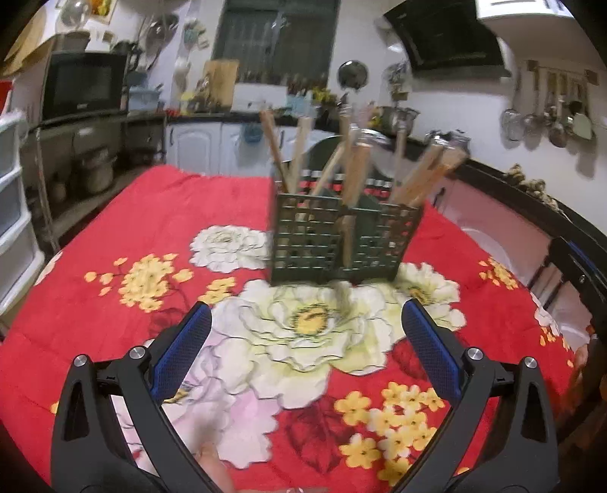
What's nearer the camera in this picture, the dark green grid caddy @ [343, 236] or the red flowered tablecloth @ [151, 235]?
the dark green grid caddy
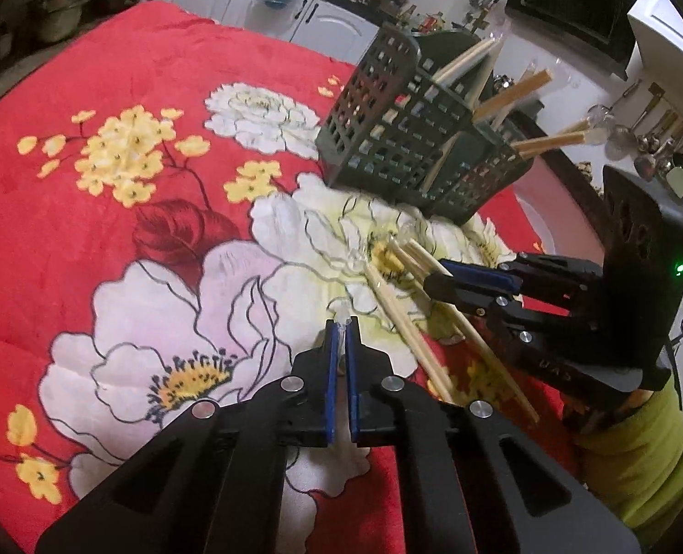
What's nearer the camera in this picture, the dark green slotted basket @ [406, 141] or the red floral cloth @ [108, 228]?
the red floral cloth
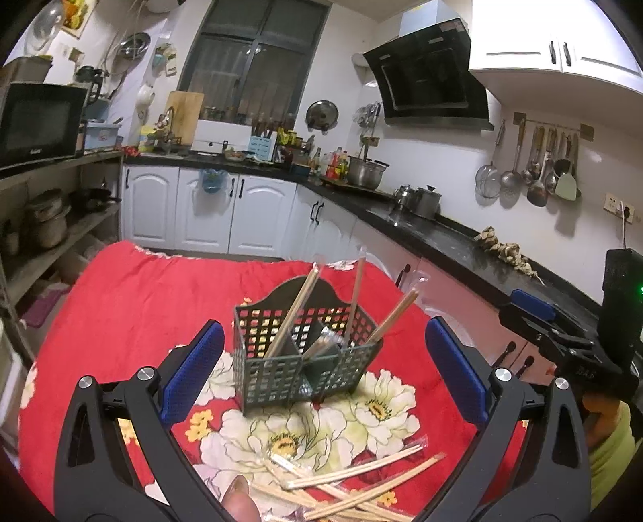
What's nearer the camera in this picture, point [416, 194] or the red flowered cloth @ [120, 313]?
the red flowered cloth @ [120, 313]
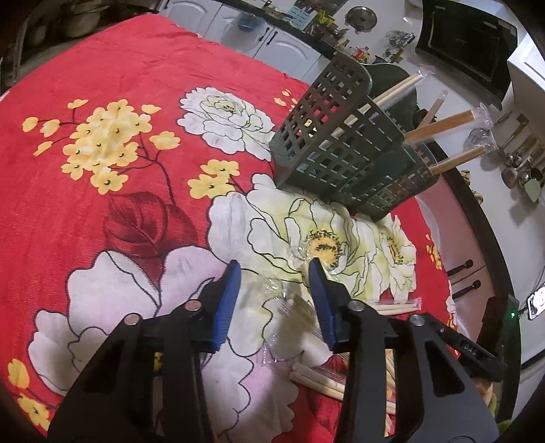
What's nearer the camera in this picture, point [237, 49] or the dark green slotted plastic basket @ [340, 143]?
the dark green slotted plastic basket @ [340, 143]
